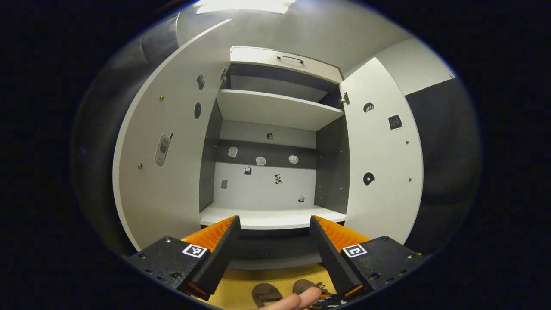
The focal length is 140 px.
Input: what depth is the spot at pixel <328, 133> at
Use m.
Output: 0.561
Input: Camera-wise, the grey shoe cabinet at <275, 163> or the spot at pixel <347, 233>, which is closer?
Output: spot at pixel <347, 233>
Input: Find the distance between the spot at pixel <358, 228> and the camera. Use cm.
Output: 29.9
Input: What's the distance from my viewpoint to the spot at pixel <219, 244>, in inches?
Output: 3.2
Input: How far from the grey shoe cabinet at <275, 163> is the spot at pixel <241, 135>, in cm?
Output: 21.4
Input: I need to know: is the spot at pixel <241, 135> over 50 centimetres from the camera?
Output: yes
